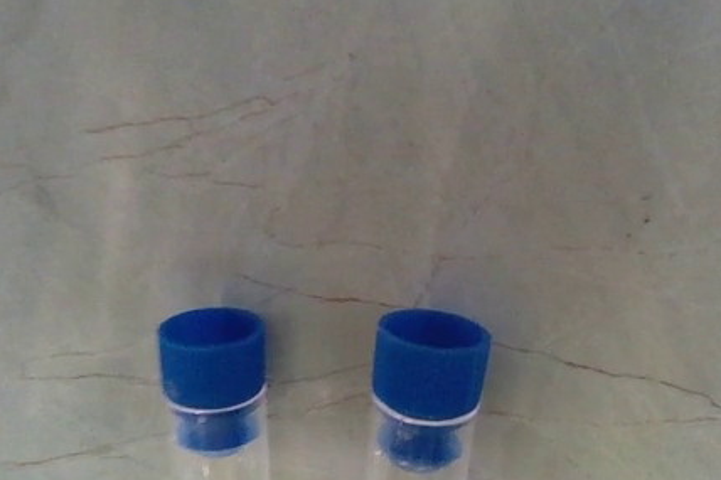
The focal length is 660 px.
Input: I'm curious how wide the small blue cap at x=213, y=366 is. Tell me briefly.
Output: 0.6 inches or so.
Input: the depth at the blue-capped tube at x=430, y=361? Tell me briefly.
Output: Estimated at 3.4 inches.
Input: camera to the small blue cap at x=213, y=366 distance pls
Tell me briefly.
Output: Approximately 3.7 inches.
